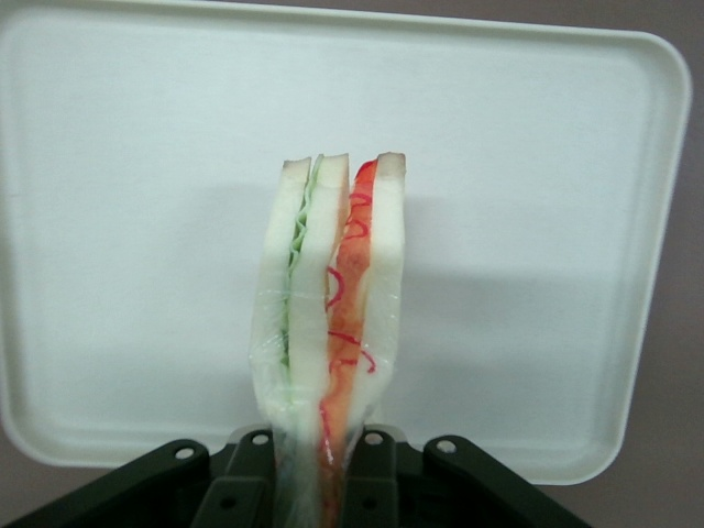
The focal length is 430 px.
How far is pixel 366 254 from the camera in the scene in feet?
0.492

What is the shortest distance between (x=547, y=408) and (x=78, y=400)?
0.298 meters

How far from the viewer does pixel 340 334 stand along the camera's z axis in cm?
13.8

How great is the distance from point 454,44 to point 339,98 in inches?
2.72

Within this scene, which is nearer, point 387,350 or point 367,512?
point 367,512

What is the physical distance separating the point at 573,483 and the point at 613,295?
128 millimetres

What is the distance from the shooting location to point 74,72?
231mm

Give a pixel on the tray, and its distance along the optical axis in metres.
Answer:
(527, 241), 0.252 metres

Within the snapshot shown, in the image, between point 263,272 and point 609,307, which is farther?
point 609,307

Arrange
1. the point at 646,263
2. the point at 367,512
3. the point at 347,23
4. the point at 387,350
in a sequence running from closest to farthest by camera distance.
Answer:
1. the point at 367,512
2. the point at 387,350
3. the point at 347,23
4. the point at 646,263

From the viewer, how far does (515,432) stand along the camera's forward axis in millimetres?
276

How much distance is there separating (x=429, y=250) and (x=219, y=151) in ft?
0.437

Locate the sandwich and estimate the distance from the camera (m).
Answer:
(330, 297), 0.144 m

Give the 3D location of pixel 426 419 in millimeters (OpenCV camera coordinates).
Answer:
(46, 96, 273)

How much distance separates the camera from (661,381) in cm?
27.0

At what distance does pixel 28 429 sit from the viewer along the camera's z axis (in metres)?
0.269

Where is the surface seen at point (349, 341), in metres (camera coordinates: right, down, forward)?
(-0.002, 0.023, 0.137)

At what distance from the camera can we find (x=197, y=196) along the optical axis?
0.245 m

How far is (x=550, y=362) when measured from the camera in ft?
0.875
